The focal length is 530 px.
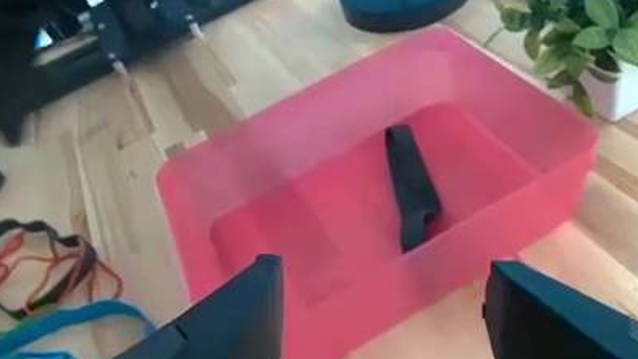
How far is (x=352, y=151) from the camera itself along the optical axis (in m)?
0.448

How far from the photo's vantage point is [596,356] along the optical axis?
0.214 feet

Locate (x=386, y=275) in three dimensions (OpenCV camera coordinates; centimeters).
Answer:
(3.6, 5.1, 27.8)

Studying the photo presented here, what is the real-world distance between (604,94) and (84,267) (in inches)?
16.56

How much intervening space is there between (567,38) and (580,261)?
14.0 centimetres

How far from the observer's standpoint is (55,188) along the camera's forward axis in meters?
0.538

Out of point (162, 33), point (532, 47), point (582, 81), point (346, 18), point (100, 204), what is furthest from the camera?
point (162, 33)

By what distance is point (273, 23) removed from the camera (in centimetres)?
66.0

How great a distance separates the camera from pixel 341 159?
1.461 feet

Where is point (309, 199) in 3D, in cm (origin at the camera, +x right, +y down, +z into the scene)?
(-0.7, 1.6, 42.2)

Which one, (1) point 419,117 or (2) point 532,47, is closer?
(2) point 532,47

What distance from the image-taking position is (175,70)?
2.120 ft

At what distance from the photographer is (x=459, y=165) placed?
0.398m

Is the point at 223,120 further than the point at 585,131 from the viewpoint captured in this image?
Yes

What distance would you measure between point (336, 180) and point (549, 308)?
35.3 cm

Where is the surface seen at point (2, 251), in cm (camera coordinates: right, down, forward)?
(-29.0, 6.6, 48.9)

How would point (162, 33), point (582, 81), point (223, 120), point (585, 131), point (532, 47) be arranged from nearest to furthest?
point (585, 131) → point (582, 81) → point (532, 47) → point (223, 120) → point (162, 33)

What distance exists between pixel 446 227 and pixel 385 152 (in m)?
0.097

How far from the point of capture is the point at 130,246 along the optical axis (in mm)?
446

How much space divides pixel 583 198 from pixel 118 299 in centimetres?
33.7

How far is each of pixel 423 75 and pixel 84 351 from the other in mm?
340

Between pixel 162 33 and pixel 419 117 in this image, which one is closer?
pixel 419 117

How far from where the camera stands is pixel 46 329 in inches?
15.73
